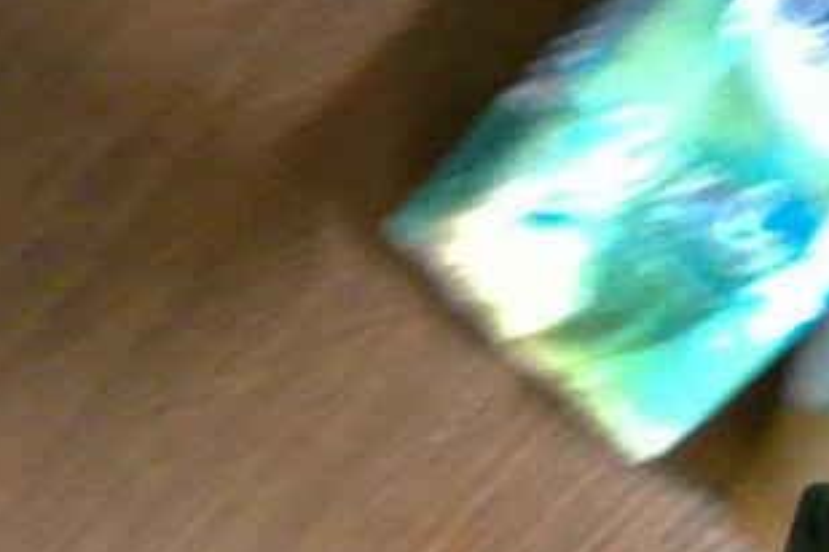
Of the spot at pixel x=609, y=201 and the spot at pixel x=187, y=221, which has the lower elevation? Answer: the spot at pixel x=187, y=221
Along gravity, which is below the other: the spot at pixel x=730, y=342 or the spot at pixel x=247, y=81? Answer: the spot at pixel x=247, y=81
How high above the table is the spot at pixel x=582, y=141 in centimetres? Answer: 3.8cm
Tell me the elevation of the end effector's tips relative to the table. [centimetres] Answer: 6.5cm
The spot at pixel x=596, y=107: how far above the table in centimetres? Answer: 3.9cm
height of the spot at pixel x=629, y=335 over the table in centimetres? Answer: 3.8cm
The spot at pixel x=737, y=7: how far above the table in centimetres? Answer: 4.0cm
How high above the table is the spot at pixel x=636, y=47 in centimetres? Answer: 3.9cm
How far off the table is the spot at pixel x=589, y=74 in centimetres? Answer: 3.8cm
